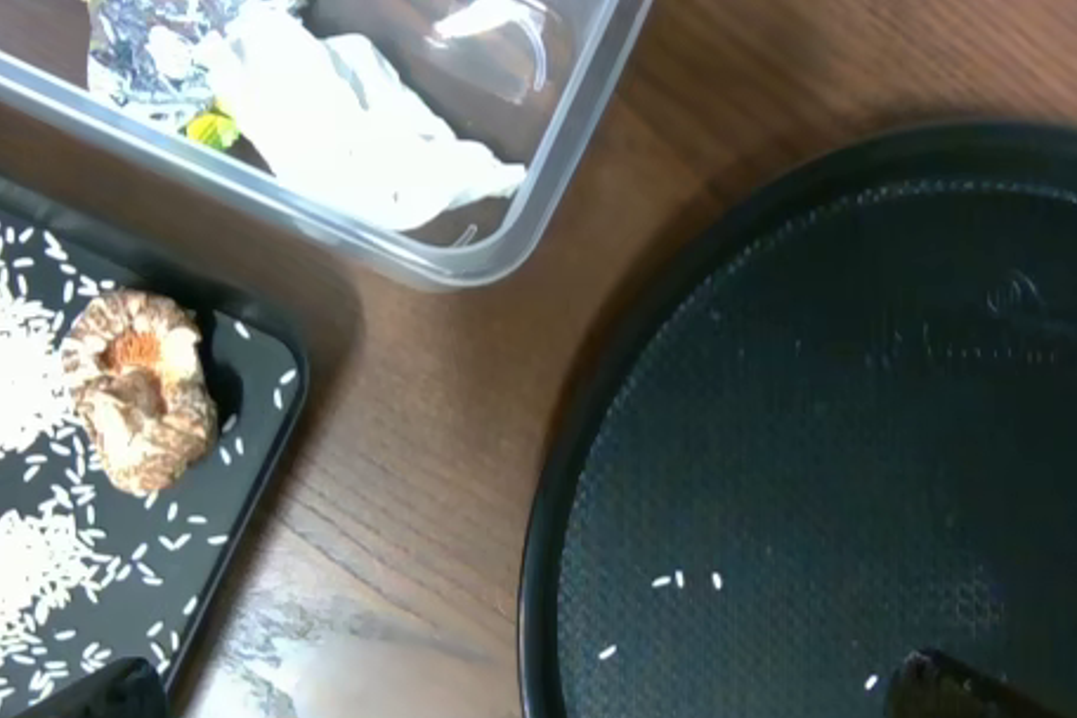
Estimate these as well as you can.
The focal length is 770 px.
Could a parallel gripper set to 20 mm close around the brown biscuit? no
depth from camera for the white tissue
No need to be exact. roughly 244 mm
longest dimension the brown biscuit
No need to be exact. roughly 66 mm
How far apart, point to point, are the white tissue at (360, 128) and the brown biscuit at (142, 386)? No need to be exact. roughly 107 mm
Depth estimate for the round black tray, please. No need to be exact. roughly 279 mm
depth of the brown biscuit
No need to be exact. roughly 243 mm
